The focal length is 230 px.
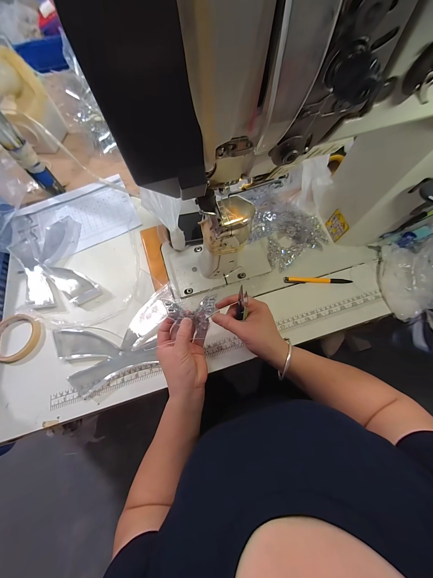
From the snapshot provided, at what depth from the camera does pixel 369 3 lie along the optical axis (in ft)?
0.336

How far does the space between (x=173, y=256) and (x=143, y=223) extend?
0.150 metres

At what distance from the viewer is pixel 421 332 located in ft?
1.584

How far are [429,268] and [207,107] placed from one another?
1.465 ft

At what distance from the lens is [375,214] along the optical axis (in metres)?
0.399

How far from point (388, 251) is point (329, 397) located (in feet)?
1.082

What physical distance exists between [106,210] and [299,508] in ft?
2.134

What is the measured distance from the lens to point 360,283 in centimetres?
46.6

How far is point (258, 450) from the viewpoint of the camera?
270 millimetres

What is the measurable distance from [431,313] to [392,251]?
14.0 centimetres

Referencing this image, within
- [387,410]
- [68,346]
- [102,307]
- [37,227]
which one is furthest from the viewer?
[37,227]

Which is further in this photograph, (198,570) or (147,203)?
(147,203)

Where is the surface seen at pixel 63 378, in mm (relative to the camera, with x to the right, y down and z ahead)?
(-278, 162, 411)

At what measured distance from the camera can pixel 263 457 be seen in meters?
0.263

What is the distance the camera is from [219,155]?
7.24 inches

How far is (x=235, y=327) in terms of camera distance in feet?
1.134

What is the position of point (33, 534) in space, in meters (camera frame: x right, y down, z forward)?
(-0.729, 0.981, 0.905)

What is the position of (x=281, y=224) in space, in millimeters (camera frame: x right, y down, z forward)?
(146, -144, 511)

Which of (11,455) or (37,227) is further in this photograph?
(11,455)

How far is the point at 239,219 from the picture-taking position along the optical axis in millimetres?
314

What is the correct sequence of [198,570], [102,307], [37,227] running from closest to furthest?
[198,570]
[102,307]
[37,227]

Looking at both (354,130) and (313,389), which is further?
(313,389)

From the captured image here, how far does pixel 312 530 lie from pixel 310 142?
0.312m
